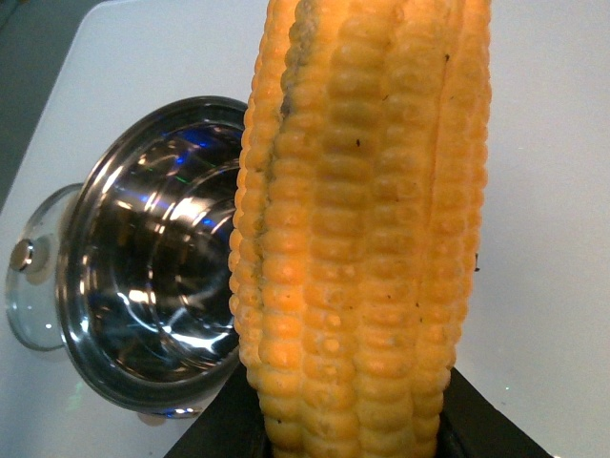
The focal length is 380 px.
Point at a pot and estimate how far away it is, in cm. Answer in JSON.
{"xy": [105, 219], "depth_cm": 35.8}
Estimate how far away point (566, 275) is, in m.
0.298
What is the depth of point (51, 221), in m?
0.547
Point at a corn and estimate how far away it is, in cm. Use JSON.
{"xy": [362, 239], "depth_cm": 6.2}
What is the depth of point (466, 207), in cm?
6.6
